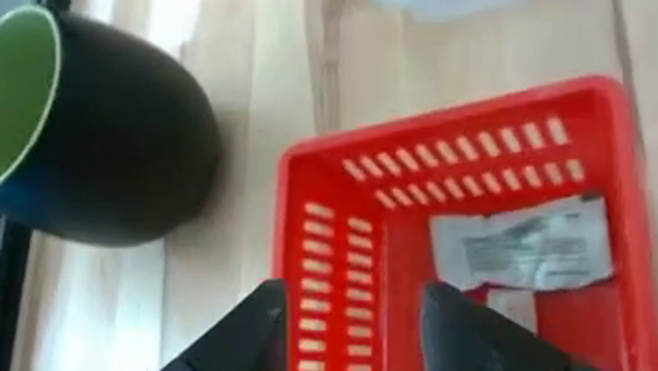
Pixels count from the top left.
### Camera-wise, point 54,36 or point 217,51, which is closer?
point 54,36

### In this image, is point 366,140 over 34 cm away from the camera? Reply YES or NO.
NO

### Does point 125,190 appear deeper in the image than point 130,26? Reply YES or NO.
NO

